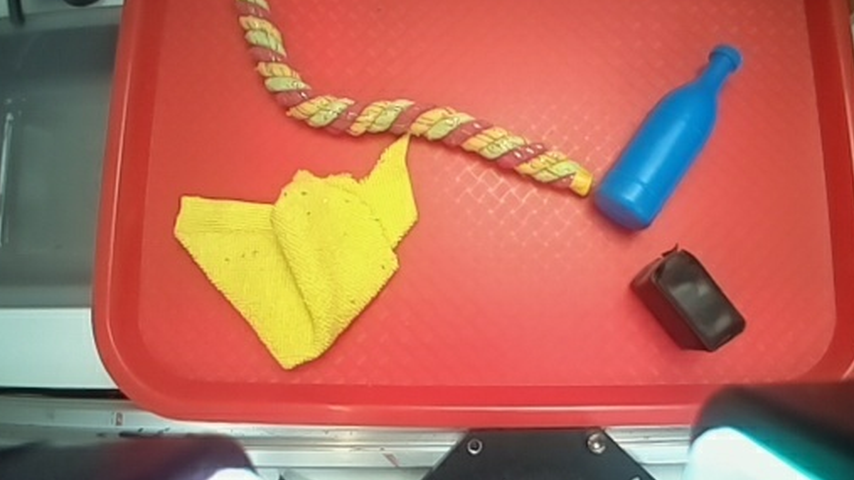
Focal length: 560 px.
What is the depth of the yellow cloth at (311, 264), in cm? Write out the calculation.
Physical span ≈ 8.0 cm
Edges: (290, 184), (333, 342)
Span in pixels = √((333 - 290)² + (342 - 184)²) = 164 px
Distance = focal length × physical span / span in pixels = 560 × 8.0 / 164 = 27.3 cm
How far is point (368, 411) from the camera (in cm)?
27.2
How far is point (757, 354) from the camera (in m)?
0.287
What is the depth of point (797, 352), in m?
0.287
